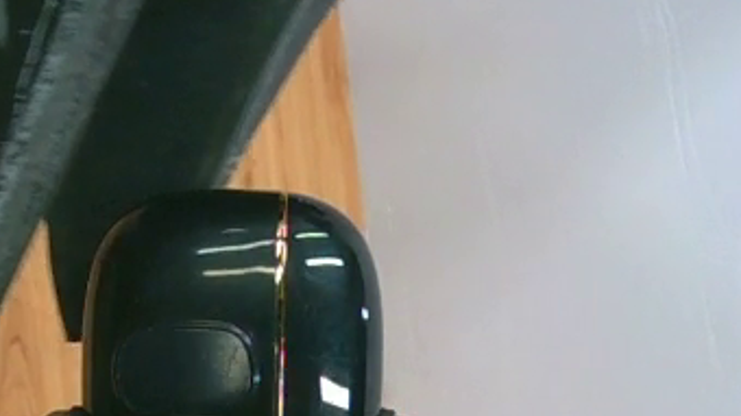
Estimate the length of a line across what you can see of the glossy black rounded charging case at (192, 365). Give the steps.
Physical span ≈ 4.2 cm
Edges: (86, 365), (380, 365)
Apparent span = 380 - 86 = 294 px
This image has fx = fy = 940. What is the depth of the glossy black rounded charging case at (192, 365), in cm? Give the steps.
Distance from the camera = focal length × physical span / apparent span = 940 × 4.2 / 294 = 13.4 cm
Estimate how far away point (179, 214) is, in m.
0.14
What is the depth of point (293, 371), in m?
0.13
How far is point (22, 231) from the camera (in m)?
0.11
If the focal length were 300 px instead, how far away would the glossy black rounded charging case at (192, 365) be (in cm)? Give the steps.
Distance from the camera = focal length × physical span / apparent span = 300 × 4.2 / 294 = 4.3 cm
